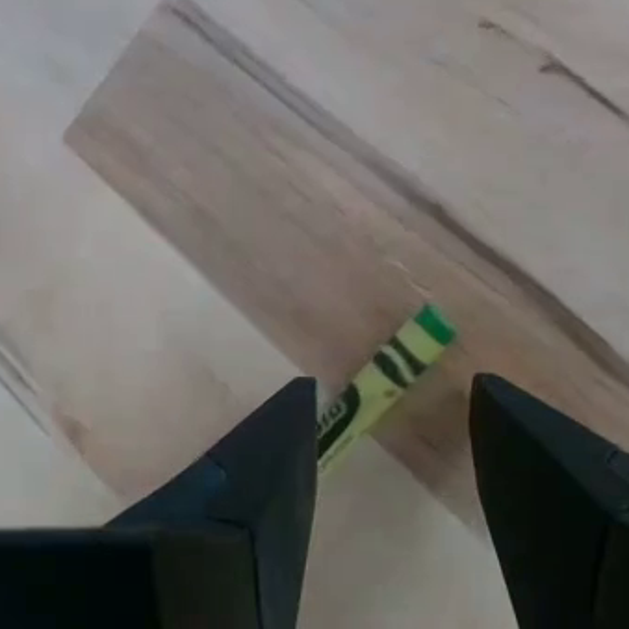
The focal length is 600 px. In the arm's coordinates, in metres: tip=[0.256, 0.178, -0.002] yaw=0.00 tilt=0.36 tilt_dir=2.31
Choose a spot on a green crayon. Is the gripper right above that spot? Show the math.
Green crayon: at (383, 379)
Going straight down, the gripper lands at: (393, 397)
Error right in the picture ≈ -0.002 m
Error up in the picture ≈ 0.003 m
Picture right, in the arm's axes = (cos(yaw), sin(yaw)) = (cos(0.00), sin(0.00)) = (1.000, 0.000)
Picture up, in the arm's axes = (-sin(yaw), cos(yaw)) = (0.000, 1.000)
Move = error right · picture right + error up · picture up = -0.002 · (1.000, 0.000) + 0.003 · (0.000, 1.000) = (-0.002, 0.003) m
New position = tip + move = (0.256, 0.178) + (-0.002, 0.003) = (0.254, 0.181) m
Length of the move = √((-0.002)² + 0.003²) = 0.004 m
Lined up (within 0.02 m)? 0.004 < 0.02, so yes
